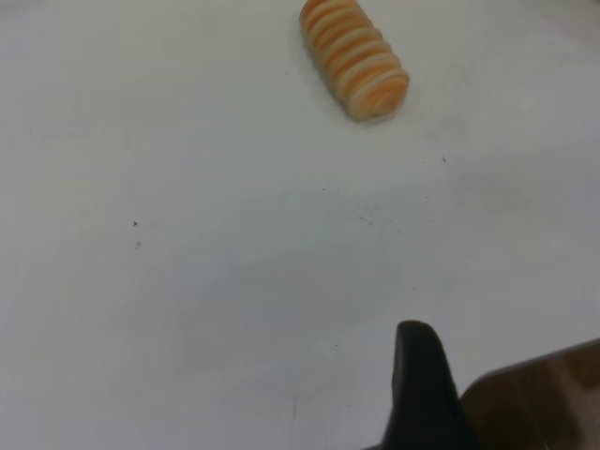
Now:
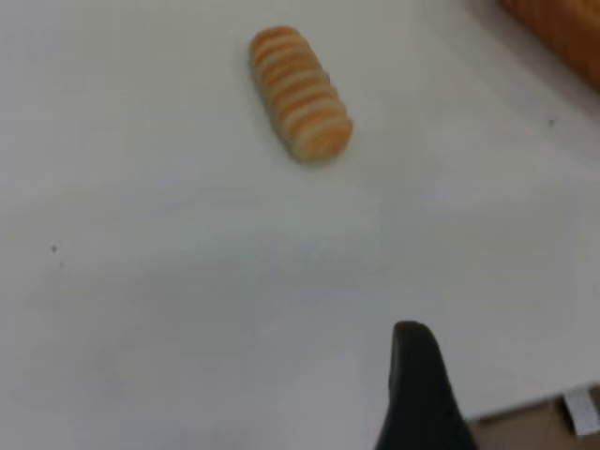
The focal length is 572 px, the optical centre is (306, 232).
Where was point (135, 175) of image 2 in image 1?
[202, 150]
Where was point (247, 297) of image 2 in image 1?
[315, 255]
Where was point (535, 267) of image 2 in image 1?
out of view
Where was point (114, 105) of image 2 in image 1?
[178, 87]
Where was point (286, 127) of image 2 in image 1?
[340, 87]
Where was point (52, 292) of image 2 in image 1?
[136, 262]
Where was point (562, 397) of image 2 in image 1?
out of view
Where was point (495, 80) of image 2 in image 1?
[557, 16]
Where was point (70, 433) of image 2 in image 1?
[163, 388]
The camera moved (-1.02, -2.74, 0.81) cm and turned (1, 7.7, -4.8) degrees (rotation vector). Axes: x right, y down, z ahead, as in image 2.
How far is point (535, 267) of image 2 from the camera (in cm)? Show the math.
Match in image 1: out of view, so can't triangulate
Depth: about 49.6 cm
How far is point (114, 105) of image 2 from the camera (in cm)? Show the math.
Match in image 1: (178, 87)
Lens distortion: small
Corrected for the turn = (178, 87) rotated by (-1, -7.7, 4.8) degrees = (108, 78)
Parallax in y = 78 - 105 = -27 px
Pixels from centre = 78 - 232 = -154 px
Depth = (focal length * move down - pixels from centre * move ahead) / parallax = (572 * (-2.74) - (-154) * 0.81) / (-27) = (-1567.28 - (-124.74)) / (-27) = -1442.54 / (-27) = 53.4 cm
